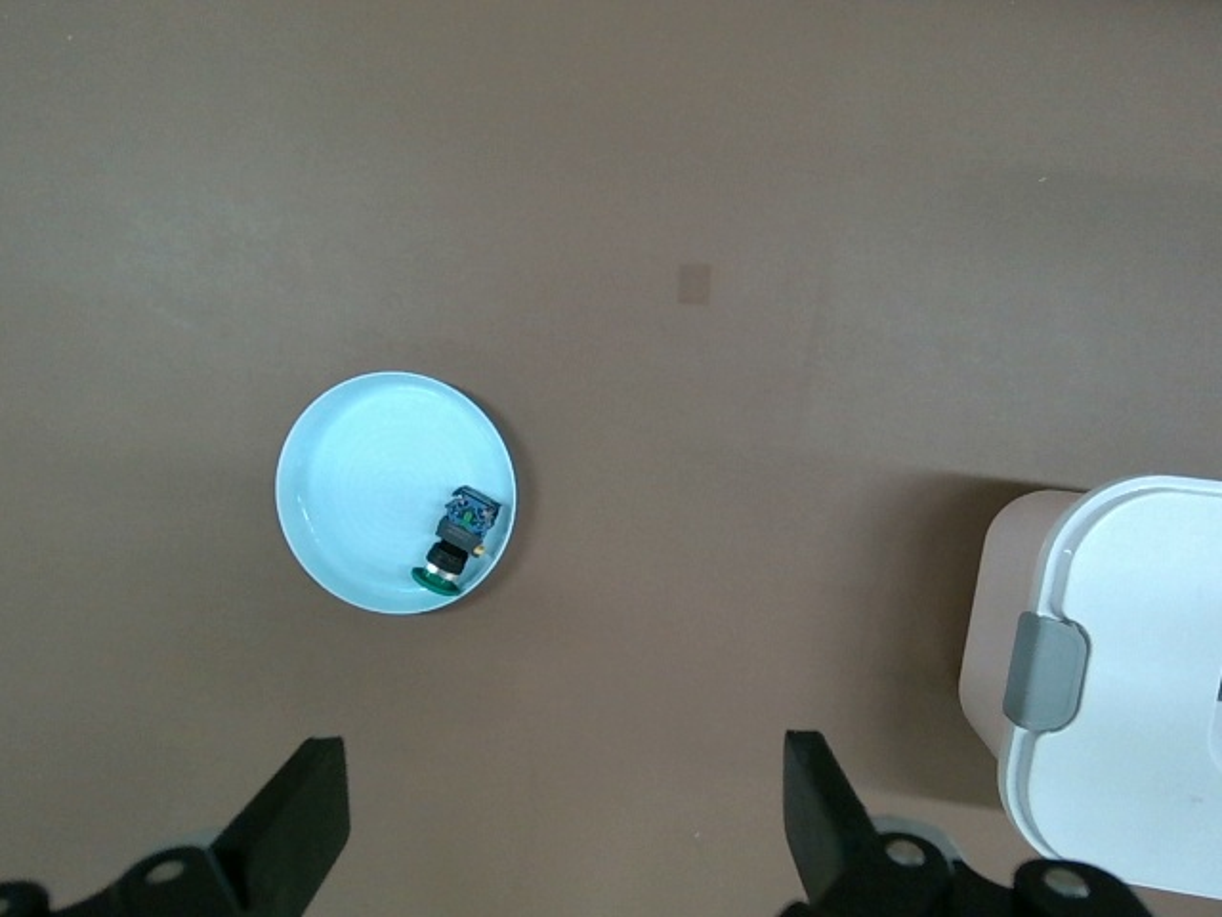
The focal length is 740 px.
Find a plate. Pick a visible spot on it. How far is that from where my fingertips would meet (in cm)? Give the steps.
Where the fingertips would meet: pixel (570, 746), depth ≈ 16.4 cm
Plate: pixel (375, 457), depth ≈ 57.2 cm
Forward = object depth − fingertip depth = 57.2 − 16.4 = 40.8 cm
Right of the fingertips ≈ -17.7 cm
Down from the fingertips ≈ -7.0 cm
Distance = √(forward² + right² + down²) = √(40.8² + (-17.7)² + (-7.0)²) = 45.0 cm
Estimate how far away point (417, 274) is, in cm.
56.1
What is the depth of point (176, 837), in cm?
60.6
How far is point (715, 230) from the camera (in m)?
0.548
